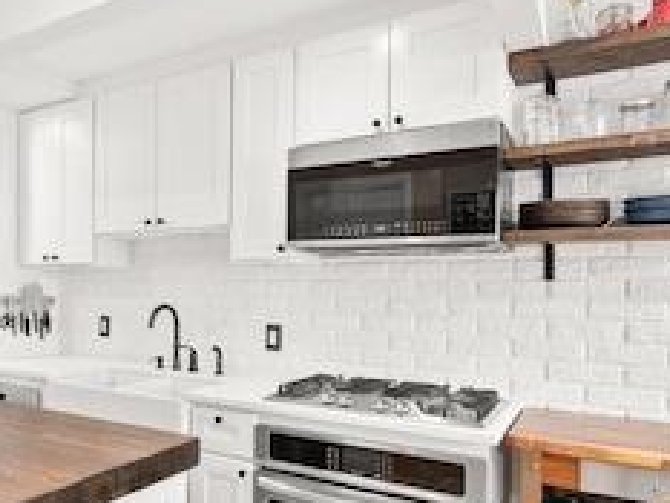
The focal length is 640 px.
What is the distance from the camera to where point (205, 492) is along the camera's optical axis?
8.13 feet

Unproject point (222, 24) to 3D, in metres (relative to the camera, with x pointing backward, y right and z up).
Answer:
(-2.86, -0.54, 0.98)

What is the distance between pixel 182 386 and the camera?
2782 mm

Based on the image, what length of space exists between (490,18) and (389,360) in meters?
1.37

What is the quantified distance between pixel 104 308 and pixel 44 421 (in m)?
1.88

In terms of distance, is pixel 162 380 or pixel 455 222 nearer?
pixel 455 222

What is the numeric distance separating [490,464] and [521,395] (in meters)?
0.65

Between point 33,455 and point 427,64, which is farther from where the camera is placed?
point 427,64

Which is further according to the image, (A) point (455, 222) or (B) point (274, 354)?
(B) point (274, 354)

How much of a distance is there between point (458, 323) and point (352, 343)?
0.46 m

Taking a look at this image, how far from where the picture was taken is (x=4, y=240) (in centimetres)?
330

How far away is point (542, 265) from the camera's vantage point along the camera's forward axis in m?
2.71

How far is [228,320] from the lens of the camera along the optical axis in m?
3.21

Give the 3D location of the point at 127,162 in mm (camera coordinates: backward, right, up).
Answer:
(-3149, -1086, 445)

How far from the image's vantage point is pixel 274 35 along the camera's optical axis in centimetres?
301

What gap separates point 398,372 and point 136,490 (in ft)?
5.29

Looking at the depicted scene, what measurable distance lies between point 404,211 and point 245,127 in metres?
0.86

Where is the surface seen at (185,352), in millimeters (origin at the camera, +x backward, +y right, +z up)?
(-3238, -816, -536)

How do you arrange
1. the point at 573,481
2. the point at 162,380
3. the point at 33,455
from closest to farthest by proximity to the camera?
1. the point at 33,455
2. the point at 573,481
3. the point at 162,380

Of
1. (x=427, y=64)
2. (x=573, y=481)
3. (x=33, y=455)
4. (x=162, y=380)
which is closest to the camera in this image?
(x=33, y=455)

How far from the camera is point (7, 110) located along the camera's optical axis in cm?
339

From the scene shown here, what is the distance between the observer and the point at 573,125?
2.58 metres

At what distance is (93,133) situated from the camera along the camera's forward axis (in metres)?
3.25
